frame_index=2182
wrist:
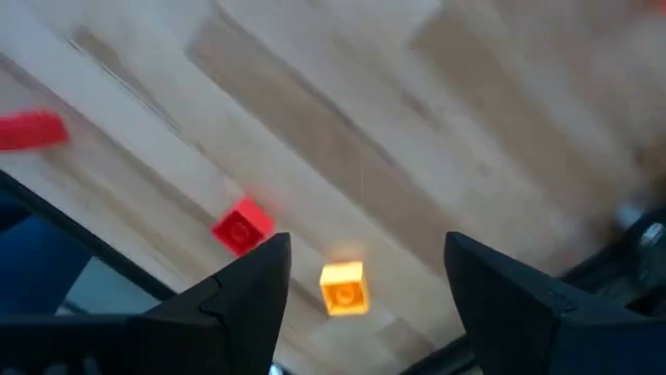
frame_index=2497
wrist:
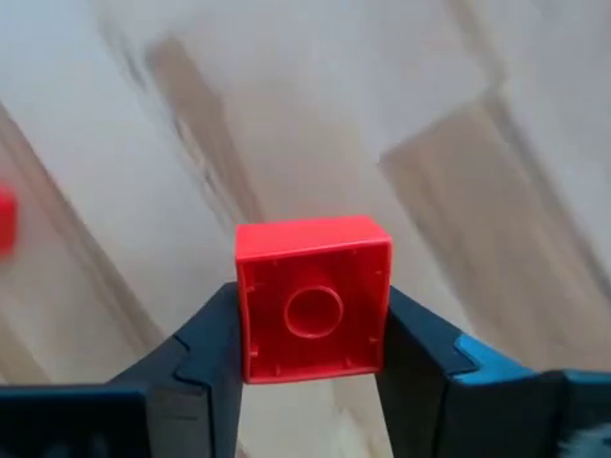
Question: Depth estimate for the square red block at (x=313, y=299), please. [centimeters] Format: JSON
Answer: {"answer_cm": 8.7}

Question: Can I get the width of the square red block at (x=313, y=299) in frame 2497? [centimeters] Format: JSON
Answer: {"answer_cm": 3.1}

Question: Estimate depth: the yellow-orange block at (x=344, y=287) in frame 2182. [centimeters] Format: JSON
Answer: {"answer_cm": 25.6}

